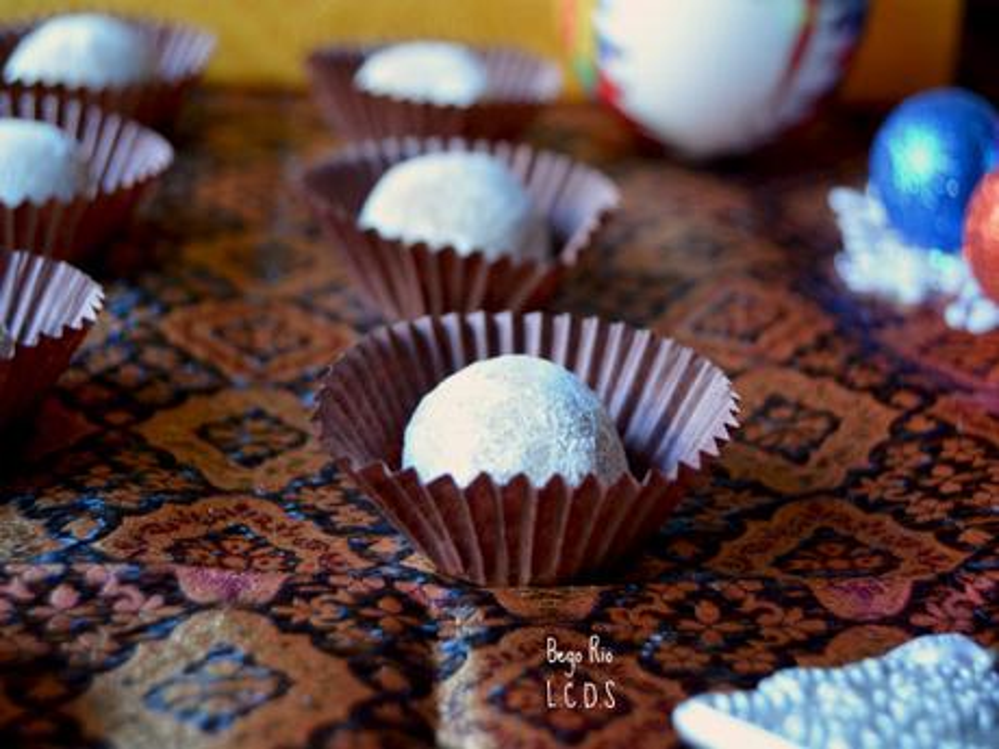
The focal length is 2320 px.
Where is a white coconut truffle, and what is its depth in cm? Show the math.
Position in the image: (513, 426)
Edges: (409, 422), (615, 430)
Size in the image = √((615 − 409)² + (430 − 422)²) = 206 px
True size ≈ 2.5 cm
Distance = focal length × true size / size in the image = 2320 × 2.5 / 206 = 28.2 cm
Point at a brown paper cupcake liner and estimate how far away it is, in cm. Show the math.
Position in the image: (524, 513)
Edges: (324, 439), (719, 443)
Size in the image = √((719 − 324)² + (443 − 439)²) = 395 px
True size ≈ 4.9 cm
Distance = focal length × true size / size in the image = 2320 × 4.9 / 395 = 28.8 cm
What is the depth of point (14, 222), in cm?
32.9
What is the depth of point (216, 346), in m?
0.338
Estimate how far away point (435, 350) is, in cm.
30.4
